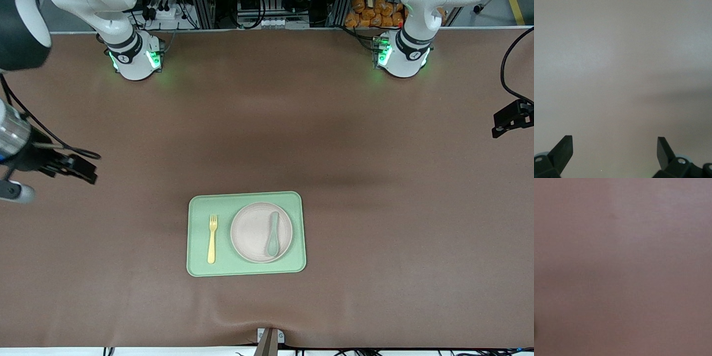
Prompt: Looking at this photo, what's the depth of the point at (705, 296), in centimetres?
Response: 57.8 centimeters

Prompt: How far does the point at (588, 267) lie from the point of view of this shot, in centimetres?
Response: 56.9 centimeters

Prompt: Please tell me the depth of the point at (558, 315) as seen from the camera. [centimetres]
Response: 57.5 centimeters

